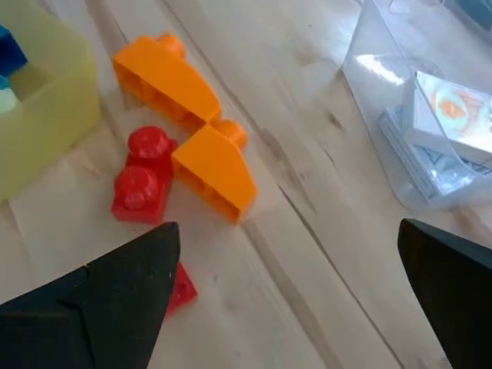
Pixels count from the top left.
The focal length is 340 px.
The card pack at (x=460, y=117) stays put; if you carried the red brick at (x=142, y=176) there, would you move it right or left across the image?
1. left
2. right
2.
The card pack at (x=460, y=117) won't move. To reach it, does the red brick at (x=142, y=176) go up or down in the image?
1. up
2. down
1.
